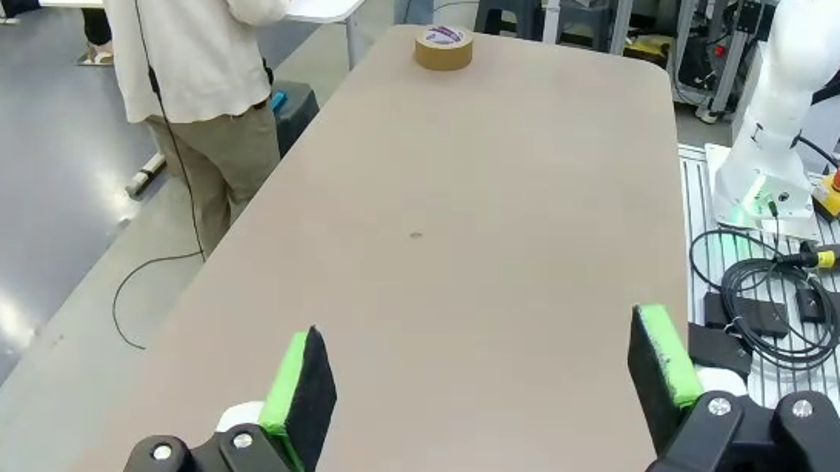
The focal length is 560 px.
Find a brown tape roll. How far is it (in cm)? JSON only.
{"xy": [442, 46], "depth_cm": 100.3}
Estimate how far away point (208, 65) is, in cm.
107.6
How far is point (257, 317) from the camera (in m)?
0.61
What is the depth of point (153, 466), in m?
0.09
